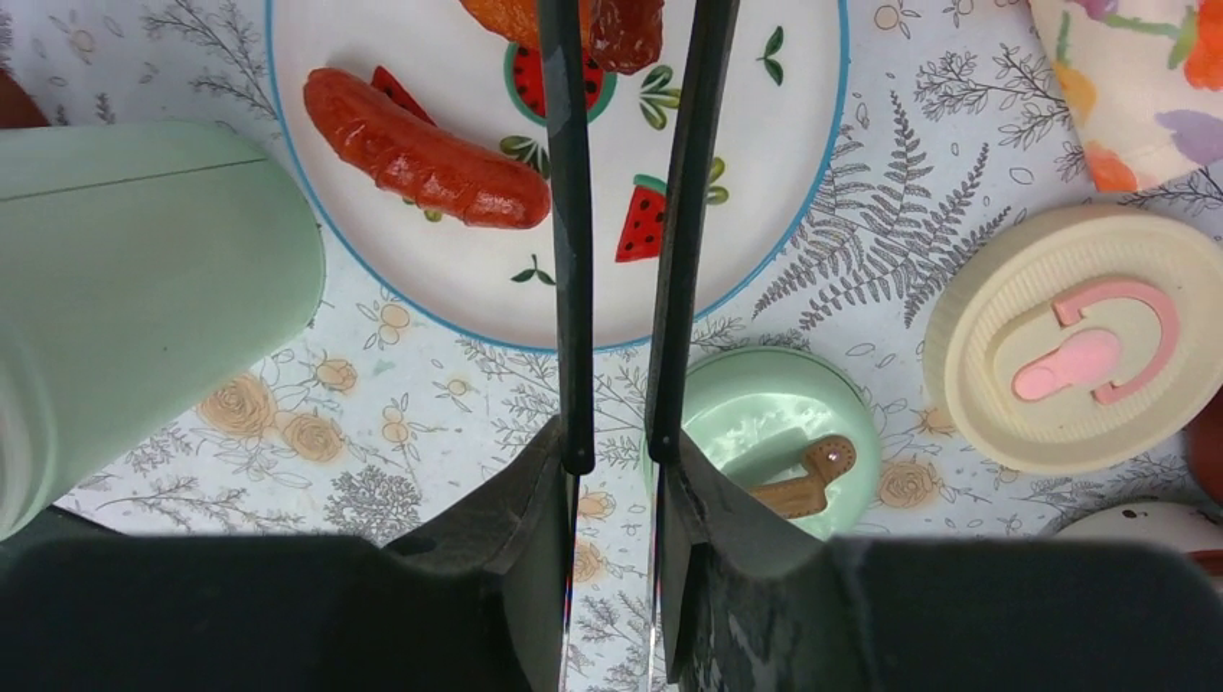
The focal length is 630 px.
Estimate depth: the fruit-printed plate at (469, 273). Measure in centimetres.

That's 26.1 cm.

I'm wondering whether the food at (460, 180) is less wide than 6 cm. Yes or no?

yes

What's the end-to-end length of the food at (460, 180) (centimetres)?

My estimate is 9.1 cm.

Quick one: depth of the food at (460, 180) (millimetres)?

Estimated at 222 mm.

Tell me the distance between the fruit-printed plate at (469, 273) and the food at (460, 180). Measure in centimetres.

Approximately 4.8 cm.

